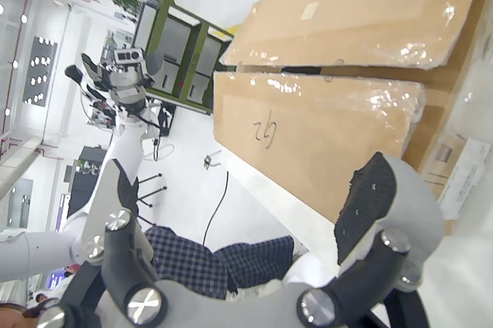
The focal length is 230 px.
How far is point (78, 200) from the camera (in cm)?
392.0
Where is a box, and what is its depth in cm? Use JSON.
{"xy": [421, 8], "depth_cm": 14.1}
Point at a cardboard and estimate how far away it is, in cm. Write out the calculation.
Pixel: (303, 130)
Endpoints: (311, 206), (320, 76)
Size in the image = √((320 − 311)² + (206 − 76)²) = 130 px
Real size ≈ 12.0 cm
Distance from the camera = focal length × real size / size in the image = 230 × 12.0 / 130 = 21.2 cm
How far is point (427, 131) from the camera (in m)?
0.144
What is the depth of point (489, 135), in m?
0.136
